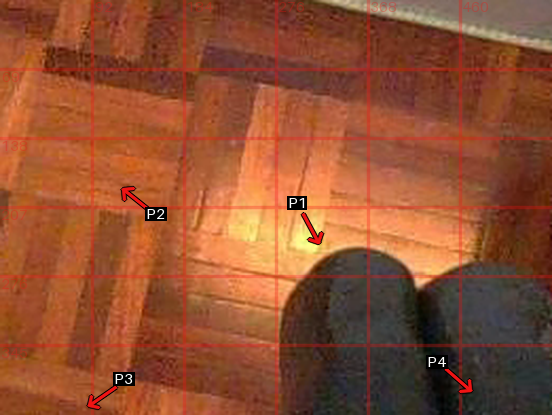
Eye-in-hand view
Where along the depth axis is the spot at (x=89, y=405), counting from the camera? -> 0.649 m.
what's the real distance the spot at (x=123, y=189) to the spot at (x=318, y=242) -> 0.157 m.
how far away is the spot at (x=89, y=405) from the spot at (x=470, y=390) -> 0.615 m.
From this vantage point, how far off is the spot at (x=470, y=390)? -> 0.069 m.
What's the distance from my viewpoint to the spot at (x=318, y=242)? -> 0.656 m.
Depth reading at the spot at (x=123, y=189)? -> 0.676 m.
